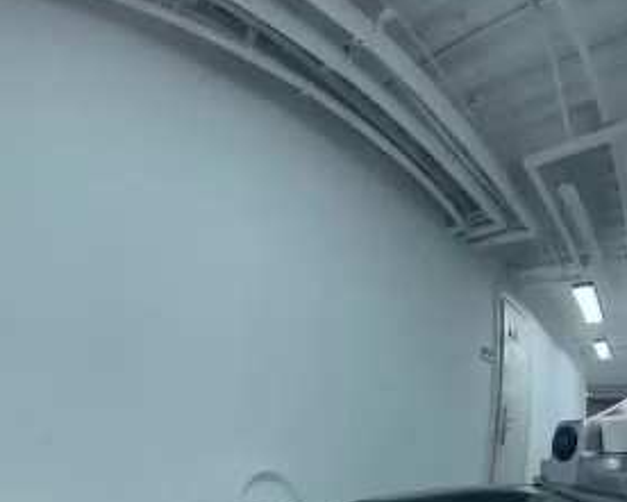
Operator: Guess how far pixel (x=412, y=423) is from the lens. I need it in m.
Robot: 1.627
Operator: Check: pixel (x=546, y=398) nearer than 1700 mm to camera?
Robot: Nope.
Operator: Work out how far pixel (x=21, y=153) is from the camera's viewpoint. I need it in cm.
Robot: 80.8
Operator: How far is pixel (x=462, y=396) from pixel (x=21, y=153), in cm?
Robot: 254.0
